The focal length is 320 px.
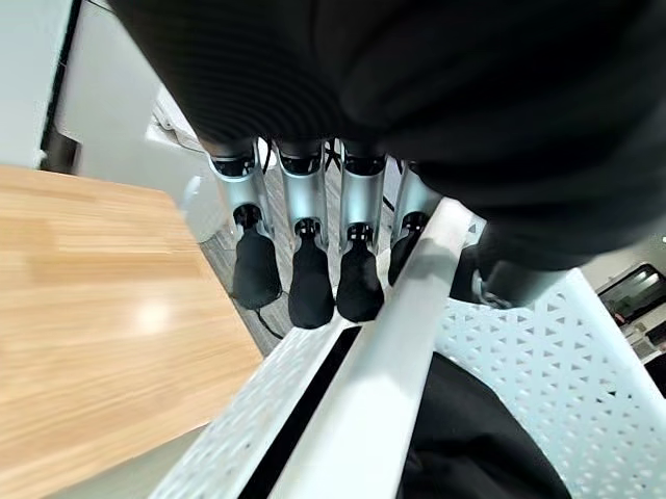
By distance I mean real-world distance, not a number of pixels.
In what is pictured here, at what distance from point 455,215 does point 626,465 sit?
24.3 cm

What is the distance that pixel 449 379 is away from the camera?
231 millimetres

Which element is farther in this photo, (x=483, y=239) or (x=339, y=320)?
(x=339, y=320)

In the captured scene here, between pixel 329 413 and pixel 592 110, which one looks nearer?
pixel 592 110

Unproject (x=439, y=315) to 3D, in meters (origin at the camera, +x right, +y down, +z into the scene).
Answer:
(0.031, 0.014, 0.102)

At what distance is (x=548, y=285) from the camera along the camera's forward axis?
8.8 centimetres

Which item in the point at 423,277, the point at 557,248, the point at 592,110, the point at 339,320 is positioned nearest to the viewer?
the point at 592,110

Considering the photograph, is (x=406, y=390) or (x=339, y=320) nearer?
(x=406, y=390)

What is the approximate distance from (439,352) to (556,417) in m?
0.091

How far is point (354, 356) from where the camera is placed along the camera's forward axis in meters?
0.090

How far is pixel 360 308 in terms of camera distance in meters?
0.112

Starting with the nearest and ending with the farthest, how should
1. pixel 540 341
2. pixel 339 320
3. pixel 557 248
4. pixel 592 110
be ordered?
pixel 592 110, pixel 557 248, pixel 339 320, pixel 540 341

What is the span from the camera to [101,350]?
32.9 centimetres

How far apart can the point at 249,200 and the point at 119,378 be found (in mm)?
305

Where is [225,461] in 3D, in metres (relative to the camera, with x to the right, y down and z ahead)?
(-0.050, 0.083, 0.142)

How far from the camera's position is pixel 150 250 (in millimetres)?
464

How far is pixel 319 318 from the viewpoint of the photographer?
0.117m

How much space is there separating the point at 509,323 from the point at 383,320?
162 mm

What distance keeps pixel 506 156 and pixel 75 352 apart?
39.6 centimetres

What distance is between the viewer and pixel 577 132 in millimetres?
49

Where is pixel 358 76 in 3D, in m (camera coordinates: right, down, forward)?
(0.003, -0.032, 0.054)

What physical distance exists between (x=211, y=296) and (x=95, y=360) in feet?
0.554

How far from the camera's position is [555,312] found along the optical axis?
0.668 feet
